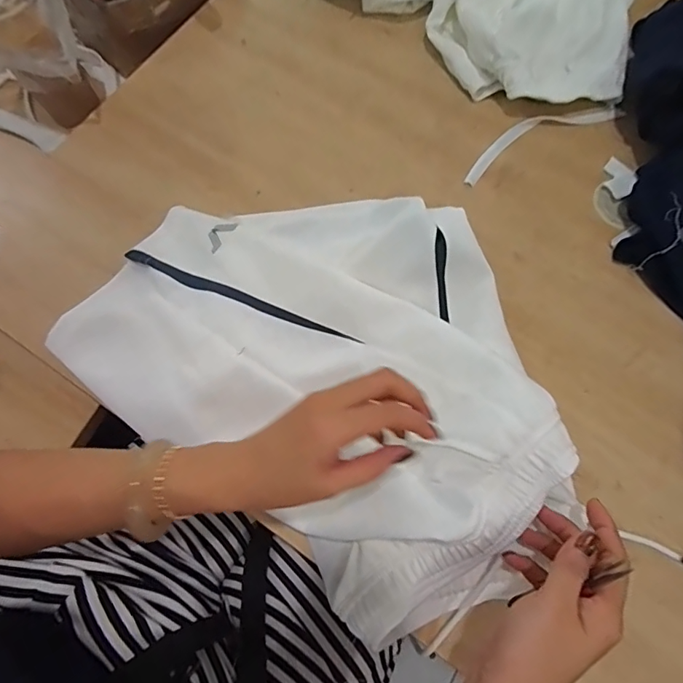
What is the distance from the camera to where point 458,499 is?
33.9 cm

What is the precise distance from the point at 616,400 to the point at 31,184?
691 mm

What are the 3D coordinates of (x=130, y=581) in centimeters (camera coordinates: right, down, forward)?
(-19.1, 21.7, 40.7)

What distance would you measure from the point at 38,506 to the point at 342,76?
560 mm

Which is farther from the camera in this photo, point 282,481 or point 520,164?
point 520,164

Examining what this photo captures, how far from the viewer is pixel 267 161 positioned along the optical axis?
20.98 inches

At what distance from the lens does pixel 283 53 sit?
587mm

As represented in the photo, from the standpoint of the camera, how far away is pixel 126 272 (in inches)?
18.20

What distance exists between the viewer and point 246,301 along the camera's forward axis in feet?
1.501

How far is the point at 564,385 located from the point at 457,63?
1.346 feet

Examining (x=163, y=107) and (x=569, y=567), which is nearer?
(x=569, y=567)

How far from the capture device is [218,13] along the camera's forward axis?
600mm

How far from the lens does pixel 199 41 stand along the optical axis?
58.0 centimetres

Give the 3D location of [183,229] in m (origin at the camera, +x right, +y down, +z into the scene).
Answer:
(-0.168, -0.119, 0.479)

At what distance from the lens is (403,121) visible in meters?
0.549

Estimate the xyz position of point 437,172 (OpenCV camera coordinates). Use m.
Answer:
(0.112, -0.199, 0.528)

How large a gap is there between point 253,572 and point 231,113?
0.520 meters

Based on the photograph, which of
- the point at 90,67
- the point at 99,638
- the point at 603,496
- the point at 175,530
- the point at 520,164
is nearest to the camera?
the point at 99,638

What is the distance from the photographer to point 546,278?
0.482m

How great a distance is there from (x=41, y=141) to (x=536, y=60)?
2.088 feet

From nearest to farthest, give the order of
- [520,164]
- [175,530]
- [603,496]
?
[603,496] < [175,530] < [520,164]

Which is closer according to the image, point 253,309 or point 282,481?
point 282,481

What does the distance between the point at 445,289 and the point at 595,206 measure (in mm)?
221
